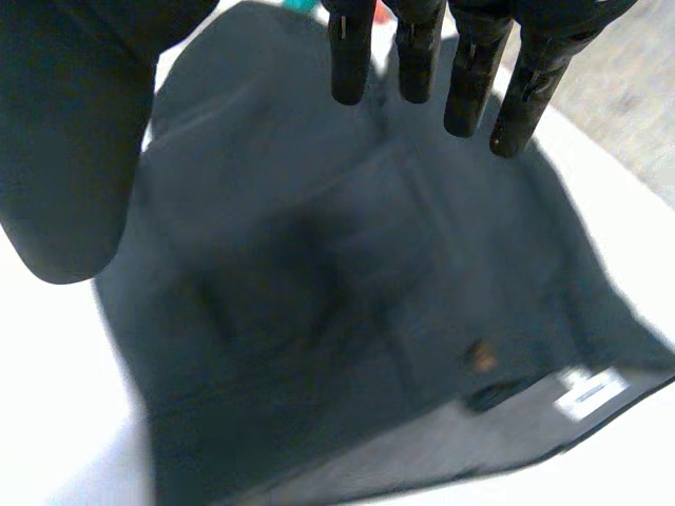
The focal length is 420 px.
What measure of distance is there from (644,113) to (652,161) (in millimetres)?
74

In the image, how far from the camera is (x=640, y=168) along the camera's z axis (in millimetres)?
640

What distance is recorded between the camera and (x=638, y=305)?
1.312 ft

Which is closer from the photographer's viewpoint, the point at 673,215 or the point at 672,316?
the point at 672,316

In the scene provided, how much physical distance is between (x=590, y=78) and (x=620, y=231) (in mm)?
297

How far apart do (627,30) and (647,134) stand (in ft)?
0.504

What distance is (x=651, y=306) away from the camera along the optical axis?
40.8 centimetres

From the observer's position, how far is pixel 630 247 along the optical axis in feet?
1.547

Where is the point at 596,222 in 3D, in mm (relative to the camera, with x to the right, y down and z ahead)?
(301, -31, 473)

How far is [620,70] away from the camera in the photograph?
61.4 cm

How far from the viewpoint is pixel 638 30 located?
0.585 metres

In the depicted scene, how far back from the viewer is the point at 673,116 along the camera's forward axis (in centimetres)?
59.4

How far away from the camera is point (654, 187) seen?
0.637 metres

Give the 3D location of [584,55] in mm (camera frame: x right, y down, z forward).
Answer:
(387, -300, 635)

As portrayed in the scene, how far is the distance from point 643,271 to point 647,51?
1.157 ft
